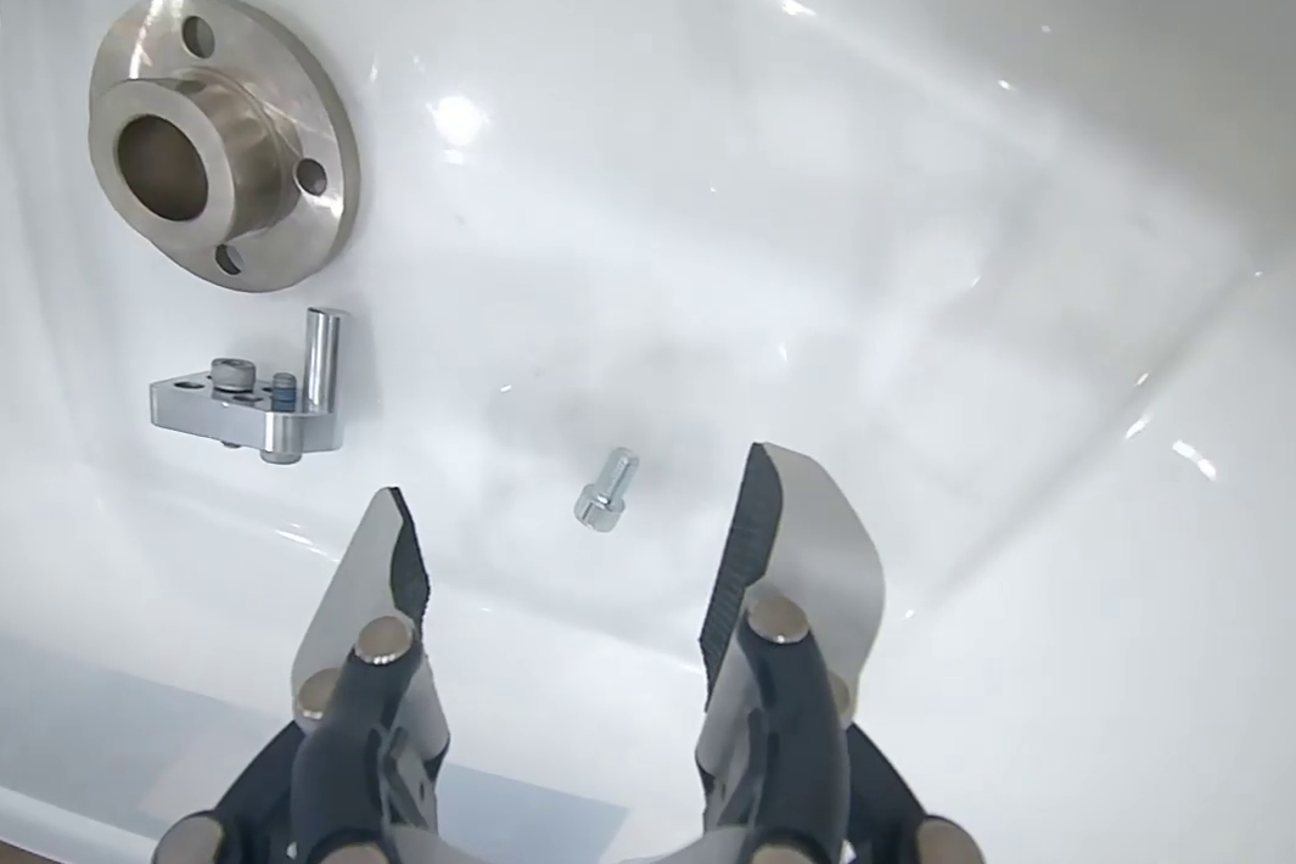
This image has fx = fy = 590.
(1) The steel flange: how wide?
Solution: 6.3 cm
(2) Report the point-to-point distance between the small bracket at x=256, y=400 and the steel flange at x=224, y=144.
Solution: Around 6.5 cm.
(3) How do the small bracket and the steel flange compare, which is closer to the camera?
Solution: The steel flange is the nearer one.
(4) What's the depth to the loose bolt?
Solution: Approximately 16.6 cm.
